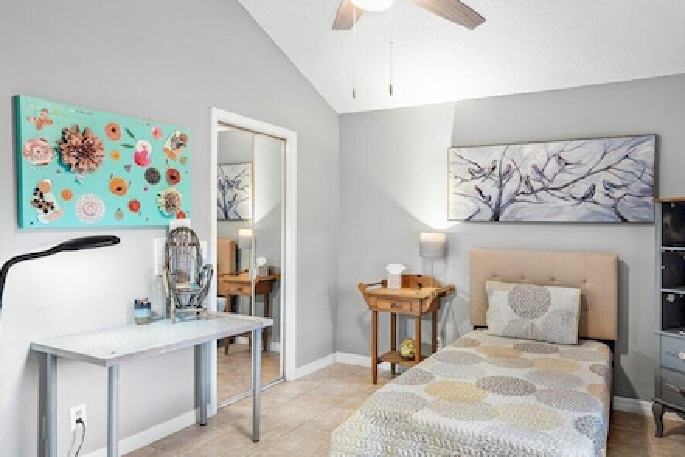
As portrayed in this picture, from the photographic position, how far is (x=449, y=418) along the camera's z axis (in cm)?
199

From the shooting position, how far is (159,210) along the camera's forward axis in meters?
3.11

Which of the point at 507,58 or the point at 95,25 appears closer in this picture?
the point at 95,25

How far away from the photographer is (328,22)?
11.7 ft

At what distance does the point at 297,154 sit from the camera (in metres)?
4.27

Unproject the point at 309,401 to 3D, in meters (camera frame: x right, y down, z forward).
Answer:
(-0.24, 1.36, 3.72)

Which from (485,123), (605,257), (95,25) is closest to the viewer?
(95,25)

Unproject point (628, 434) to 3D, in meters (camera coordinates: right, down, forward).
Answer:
(1.92, 1.38, 2.97)

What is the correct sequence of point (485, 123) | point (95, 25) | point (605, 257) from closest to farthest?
point (95, 25)
point (605, 257)
point (485, 123)

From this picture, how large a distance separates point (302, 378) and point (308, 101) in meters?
2.51

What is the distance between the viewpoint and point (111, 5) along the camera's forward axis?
9.42ft

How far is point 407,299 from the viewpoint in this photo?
3826 mm

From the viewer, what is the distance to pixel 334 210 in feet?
15.6

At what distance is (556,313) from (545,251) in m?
0.61

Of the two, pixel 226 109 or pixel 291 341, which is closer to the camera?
pixel 226 109

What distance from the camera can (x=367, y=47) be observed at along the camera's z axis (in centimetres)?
372

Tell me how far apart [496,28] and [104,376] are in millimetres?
3308

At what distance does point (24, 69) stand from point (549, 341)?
11.4ft

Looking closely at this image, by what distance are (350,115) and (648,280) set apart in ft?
9.87

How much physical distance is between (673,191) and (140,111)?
3.64 metres

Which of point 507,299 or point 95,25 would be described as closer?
point 95,25

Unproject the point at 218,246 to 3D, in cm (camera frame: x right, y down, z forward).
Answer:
(-92, 14, 368)

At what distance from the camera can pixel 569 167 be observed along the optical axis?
3503mm
